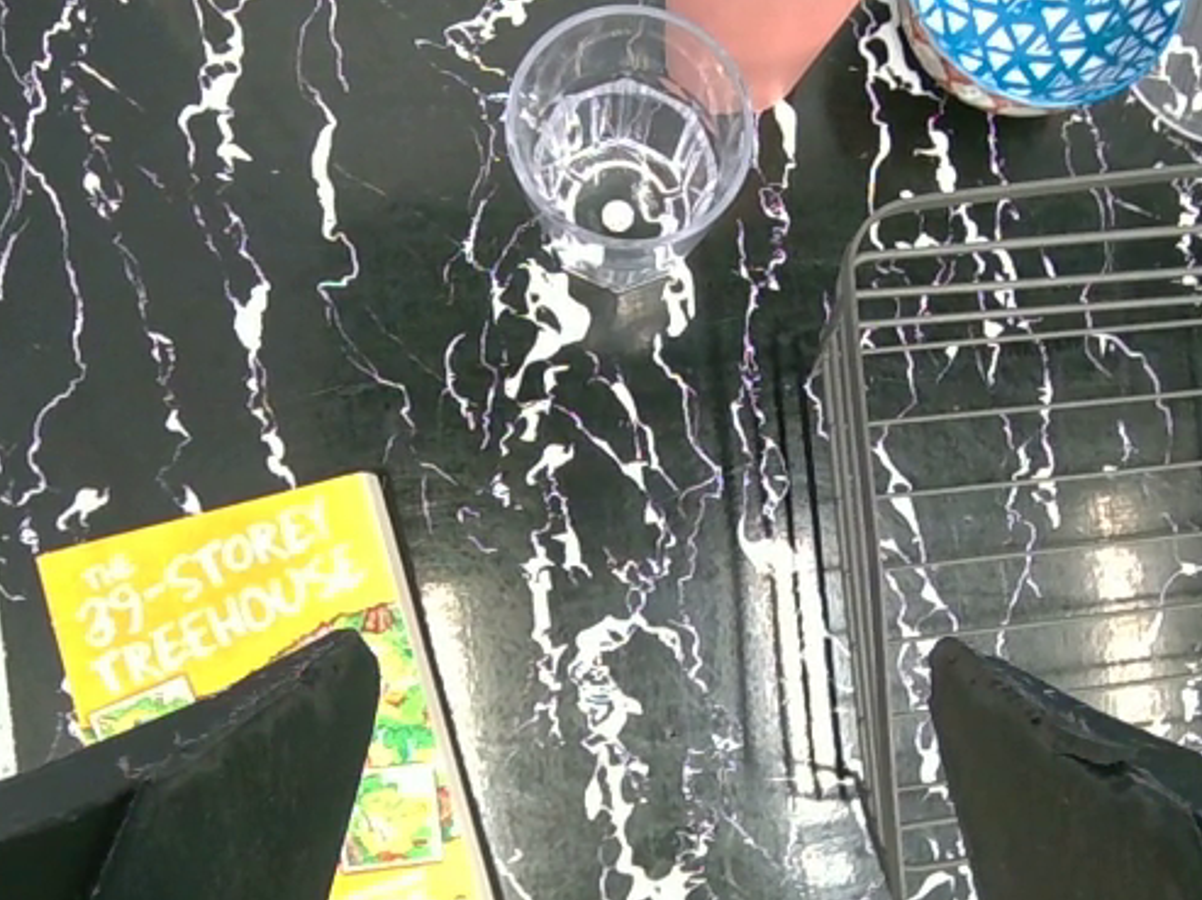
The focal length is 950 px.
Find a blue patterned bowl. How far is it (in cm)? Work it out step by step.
Location: (1020, 15)
Endpoints: (905, 20), (1178, 20)
Span in the image = 1178 - 905 = 273 px
Real span ≈ 10.3 cm
Depth = focal length · real span / span in the image = 950 · 10.3 / 273 = 35.8 cm
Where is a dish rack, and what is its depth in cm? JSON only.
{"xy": [1134, 406], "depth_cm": 42.7}
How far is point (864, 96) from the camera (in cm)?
41.8
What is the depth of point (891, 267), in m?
0.418
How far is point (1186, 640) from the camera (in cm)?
42.7
